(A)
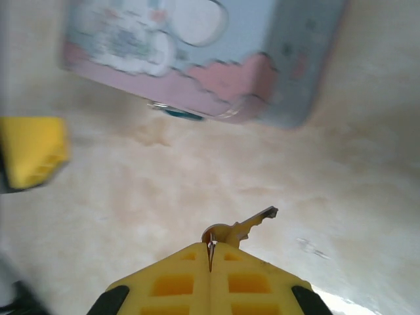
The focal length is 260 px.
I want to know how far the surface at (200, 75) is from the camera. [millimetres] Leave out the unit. 106
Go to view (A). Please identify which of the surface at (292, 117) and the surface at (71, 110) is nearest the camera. surface at (292, 117)
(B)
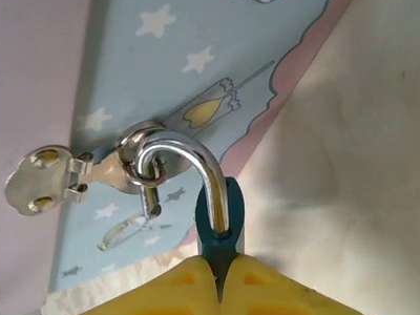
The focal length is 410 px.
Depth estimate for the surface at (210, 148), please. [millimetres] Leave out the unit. 113
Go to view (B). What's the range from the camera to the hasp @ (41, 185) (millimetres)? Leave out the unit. 87
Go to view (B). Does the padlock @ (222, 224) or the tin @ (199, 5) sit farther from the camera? padlock
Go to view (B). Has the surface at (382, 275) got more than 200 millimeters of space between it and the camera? No.
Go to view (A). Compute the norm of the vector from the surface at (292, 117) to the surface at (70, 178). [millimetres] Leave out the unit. 317
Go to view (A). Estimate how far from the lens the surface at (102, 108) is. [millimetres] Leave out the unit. 296
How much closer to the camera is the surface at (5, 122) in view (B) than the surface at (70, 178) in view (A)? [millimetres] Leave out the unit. 276
